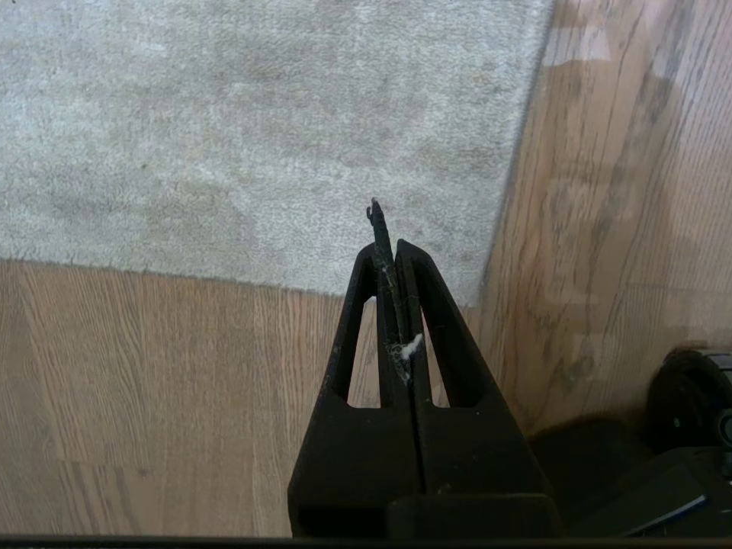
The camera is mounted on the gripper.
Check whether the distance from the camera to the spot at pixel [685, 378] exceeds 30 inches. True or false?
false
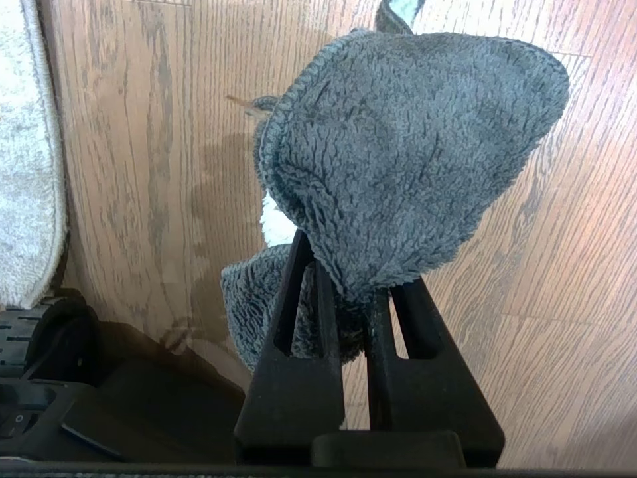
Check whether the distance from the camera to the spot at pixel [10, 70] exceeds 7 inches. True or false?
true
